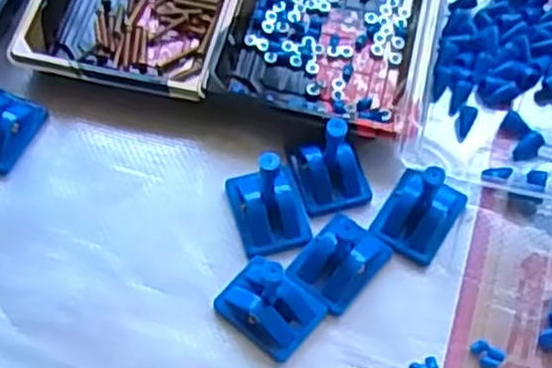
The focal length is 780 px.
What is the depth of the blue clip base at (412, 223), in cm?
38.2
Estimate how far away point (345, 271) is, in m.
0.36
